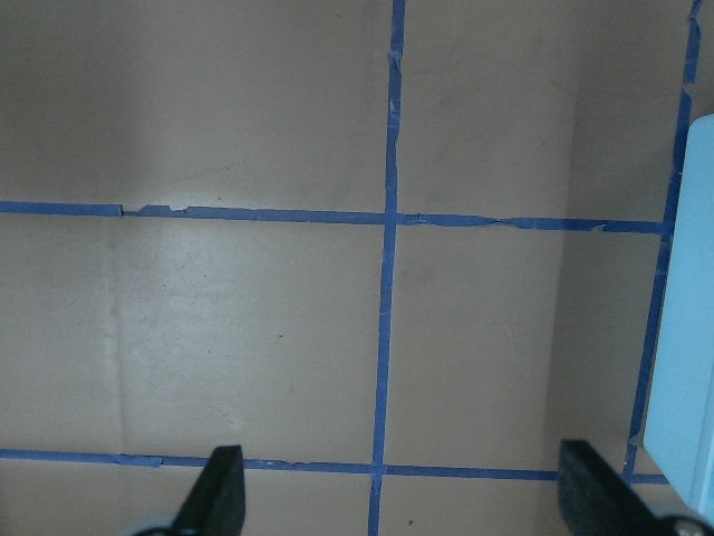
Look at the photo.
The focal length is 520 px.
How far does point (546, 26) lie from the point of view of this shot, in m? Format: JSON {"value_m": 0.411}
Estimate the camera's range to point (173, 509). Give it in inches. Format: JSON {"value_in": 20.1}
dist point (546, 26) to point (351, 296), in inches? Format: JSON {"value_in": 10.7}
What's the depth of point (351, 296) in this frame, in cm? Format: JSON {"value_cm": 46.1}
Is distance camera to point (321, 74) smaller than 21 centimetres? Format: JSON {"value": false}
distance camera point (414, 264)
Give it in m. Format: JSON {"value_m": 0.454}
